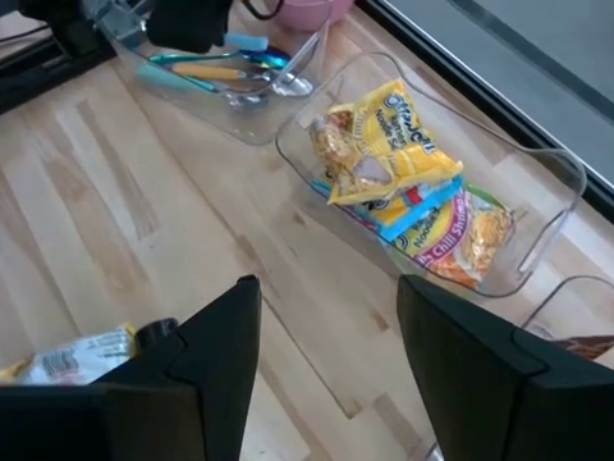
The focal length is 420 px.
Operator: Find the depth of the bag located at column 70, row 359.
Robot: 36.9 centimeters.
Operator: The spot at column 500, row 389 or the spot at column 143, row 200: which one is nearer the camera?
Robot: The spot at column 500, row 389.
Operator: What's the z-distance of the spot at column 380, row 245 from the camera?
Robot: 41.5 centimeters.
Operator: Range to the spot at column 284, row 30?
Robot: 59.9 centimeters.
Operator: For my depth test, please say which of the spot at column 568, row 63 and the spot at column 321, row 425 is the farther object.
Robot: The spot at column 568, row 63.
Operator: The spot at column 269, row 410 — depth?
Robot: 39.1 centimeters.
